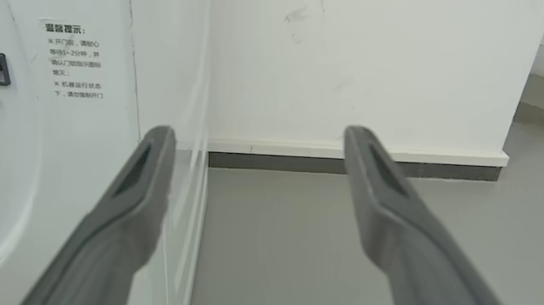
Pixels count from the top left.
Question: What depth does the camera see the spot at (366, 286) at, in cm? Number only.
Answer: 76.8

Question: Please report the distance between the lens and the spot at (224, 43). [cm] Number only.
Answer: 88.9

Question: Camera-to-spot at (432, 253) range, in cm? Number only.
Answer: 7.9

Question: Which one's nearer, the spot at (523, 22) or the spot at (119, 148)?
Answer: spot at (119, 148)

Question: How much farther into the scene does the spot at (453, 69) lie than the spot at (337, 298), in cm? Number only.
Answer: 17.1

